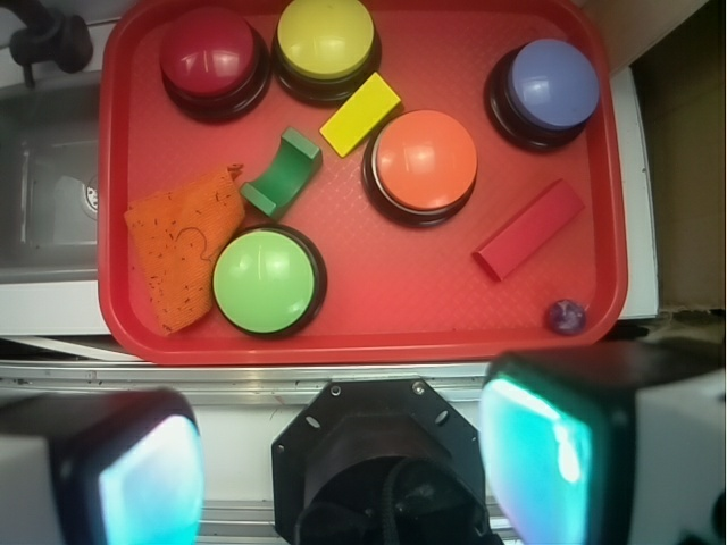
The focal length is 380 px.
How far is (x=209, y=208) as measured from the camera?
0.261 meters

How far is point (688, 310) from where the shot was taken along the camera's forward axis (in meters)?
0.287

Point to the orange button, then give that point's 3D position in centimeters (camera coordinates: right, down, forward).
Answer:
(425, 160), at (5.6, -8.2, 26.1)

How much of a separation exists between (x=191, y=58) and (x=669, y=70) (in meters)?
0.401

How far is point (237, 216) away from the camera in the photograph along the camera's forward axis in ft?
0.871

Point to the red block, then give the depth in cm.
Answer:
(529, 228), 28.2 cm

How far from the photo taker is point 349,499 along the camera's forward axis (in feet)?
0.646

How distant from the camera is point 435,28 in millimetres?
300

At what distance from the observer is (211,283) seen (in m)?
0.269

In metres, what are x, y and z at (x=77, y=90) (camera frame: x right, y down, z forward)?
(-0.229, -0.161, 0.298)

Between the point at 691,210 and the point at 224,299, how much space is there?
0.383 m

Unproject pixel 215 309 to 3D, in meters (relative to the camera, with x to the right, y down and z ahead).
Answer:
(-0.101, 0.024, 0.289)

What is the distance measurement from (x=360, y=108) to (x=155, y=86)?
0.564 feet

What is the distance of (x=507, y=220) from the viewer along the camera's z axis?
296 millimetres

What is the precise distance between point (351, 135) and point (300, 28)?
0.274 ft

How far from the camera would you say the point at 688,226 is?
0.290 m
